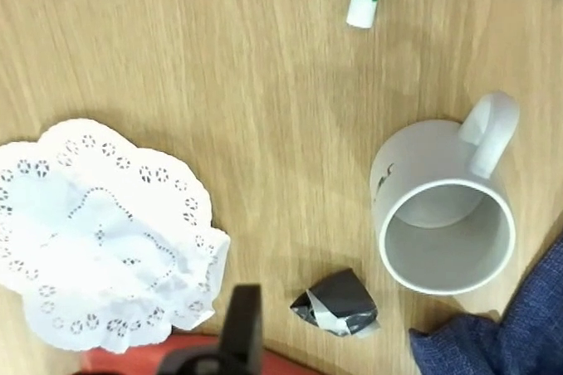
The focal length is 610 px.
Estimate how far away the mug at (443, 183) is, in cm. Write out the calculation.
True size ≈ 12.6 cm
Edge pixels: (440, 294), (445, 121)
Apparent size = √((445 − 440)² + (294 − 121)²) = 173 px
Distance = focal length × true size ÷ apparent size = 610 × 12.6 ÷ 173 = 44.4 cm
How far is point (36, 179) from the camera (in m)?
0.498
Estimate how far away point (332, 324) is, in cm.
51.6
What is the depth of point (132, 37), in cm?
44.8
